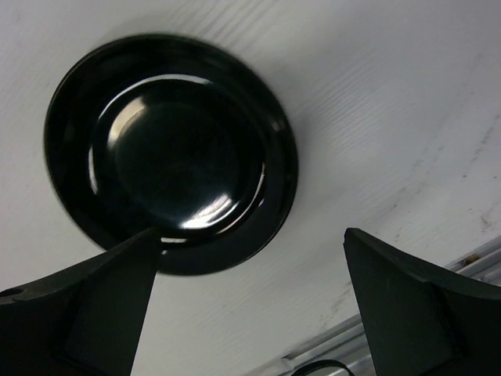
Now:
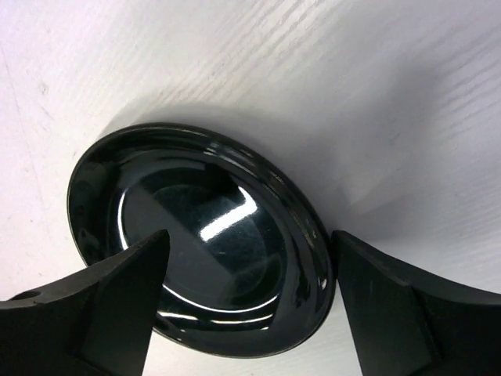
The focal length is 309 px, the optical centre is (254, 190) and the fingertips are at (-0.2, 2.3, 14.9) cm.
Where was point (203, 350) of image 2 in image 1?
[187, 274]
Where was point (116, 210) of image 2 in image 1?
[107, 121]
